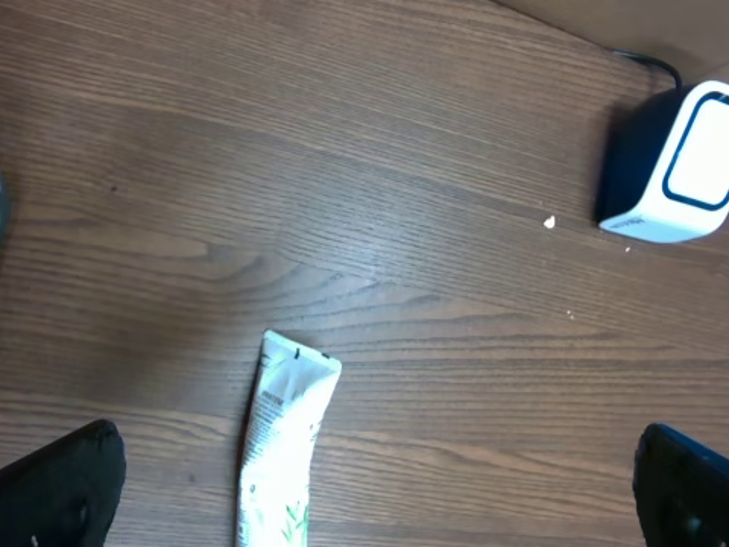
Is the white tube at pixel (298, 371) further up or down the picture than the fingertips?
up
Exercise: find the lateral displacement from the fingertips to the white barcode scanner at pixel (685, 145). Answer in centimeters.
24.4 cm to the right
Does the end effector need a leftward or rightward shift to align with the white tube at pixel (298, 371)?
left
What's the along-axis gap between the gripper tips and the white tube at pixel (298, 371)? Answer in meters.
0.202 m
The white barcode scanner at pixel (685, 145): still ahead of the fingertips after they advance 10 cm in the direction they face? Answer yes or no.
yes
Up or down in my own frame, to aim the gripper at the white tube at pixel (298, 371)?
down
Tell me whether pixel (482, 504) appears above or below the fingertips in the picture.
below
